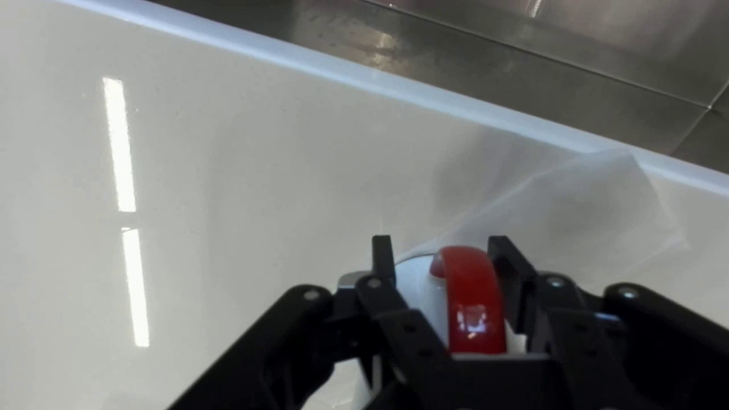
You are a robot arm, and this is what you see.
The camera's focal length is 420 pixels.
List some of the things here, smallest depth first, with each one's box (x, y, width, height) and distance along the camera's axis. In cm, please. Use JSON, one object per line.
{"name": "translucent plastic sheet", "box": [400, 150, 287, 133], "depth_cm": 18.5}
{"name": "stainless steel sink", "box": [156, 0, 573, 172], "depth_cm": 31.1}

